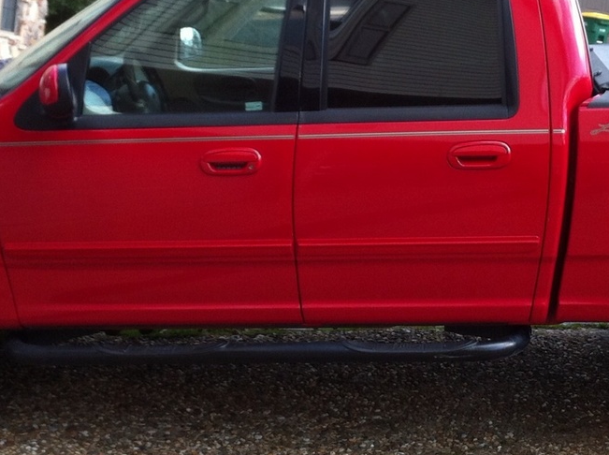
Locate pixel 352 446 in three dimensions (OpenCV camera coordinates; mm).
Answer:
(198, 896, 5404)

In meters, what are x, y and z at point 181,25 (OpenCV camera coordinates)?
(-0.47, -0.77, 5.00)

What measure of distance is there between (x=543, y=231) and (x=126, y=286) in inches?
62.7

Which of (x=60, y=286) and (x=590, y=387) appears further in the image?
(x=590, y=387)

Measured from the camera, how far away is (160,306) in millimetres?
5067

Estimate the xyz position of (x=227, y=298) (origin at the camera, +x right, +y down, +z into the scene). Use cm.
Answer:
(-29, 27, 504)

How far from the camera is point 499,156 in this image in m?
4.78

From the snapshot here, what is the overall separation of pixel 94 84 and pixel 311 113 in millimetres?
842

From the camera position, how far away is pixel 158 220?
494 centimetres

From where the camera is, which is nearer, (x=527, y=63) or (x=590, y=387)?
(x=527, y=63)

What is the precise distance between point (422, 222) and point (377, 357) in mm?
550

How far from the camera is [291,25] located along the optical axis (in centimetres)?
496

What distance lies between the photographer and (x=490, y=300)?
4.98m

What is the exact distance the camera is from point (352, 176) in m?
4.86

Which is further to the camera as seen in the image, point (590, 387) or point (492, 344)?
point (590, 387)

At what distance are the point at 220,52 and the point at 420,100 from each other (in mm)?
790

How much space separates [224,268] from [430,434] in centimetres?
122

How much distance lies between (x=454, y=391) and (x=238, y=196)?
5.67ft

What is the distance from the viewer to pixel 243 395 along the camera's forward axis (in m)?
6.02

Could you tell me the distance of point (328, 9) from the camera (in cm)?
496

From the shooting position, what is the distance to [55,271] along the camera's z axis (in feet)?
16.6
